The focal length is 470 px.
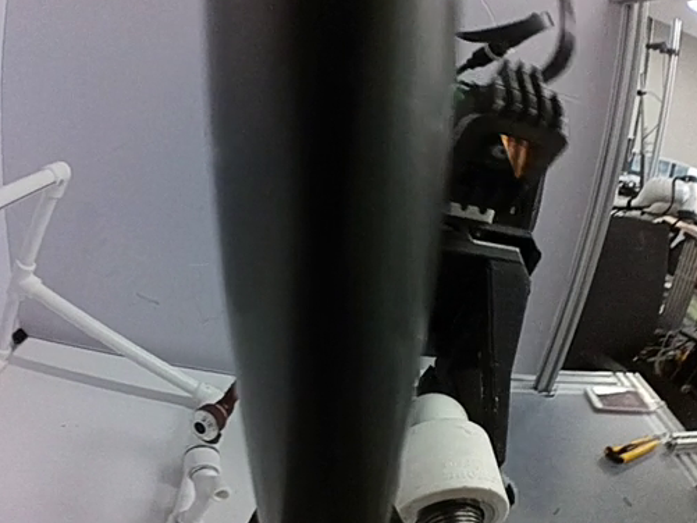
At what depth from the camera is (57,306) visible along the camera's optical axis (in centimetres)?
62.6

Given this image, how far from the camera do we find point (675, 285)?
249.7 centimetres

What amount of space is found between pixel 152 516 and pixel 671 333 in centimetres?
278.0

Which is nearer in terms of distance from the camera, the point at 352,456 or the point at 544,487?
the point at 352,456

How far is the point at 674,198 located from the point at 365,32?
2.167m

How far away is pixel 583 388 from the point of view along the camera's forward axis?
2.835ft

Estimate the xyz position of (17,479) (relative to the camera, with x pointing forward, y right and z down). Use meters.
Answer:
(0.475, -0.435, 0.291)

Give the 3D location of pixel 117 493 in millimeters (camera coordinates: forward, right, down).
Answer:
(508, -293, 299)

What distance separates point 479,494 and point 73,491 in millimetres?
582

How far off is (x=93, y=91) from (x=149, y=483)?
603 mm

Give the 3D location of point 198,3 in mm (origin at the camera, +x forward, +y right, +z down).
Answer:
(620, -225, -391)

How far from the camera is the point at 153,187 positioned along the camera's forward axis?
28.27 inches

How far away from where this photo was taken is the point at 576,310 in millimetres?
795

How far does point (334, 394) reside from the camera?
4.3cm

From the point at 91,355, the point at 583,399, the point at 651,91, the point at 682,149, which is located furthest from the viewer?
the point at 682,149

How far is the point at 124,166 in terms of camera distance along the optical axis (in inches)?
27.75

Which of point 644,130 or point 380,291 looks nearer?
point 380,291

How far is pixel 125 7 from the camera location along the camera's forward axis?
0.615m

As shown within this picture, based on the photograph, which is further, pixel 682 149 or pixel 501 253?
pixel 682 149

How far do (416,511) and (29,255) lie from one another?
691mm

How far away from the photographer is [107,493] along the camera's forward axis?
0.504 metres

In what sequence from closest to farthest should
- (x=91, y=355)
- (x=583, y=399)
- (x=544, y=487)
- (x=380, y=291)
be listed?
(x=380, y=291)
(x=544, y=487)
(x=91, y=355)
(x=583, y=399)

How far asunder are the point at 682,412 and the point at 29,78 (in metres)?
1.925
